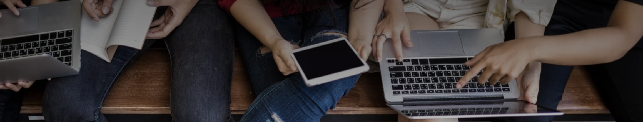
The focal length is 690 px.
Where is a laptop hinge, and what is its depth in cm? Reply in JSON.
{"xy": [455, 98], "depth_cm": 156.3}
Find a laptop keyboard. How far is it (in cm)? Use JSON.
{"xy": [435, 77], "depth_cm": 159.4}
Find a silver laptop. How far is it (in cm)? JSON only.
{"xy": [441, 76], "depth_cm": 159.7}
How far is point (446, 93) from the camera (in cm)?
156.8
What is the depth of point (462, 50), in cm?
165.6
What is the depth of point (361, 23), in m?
1.626
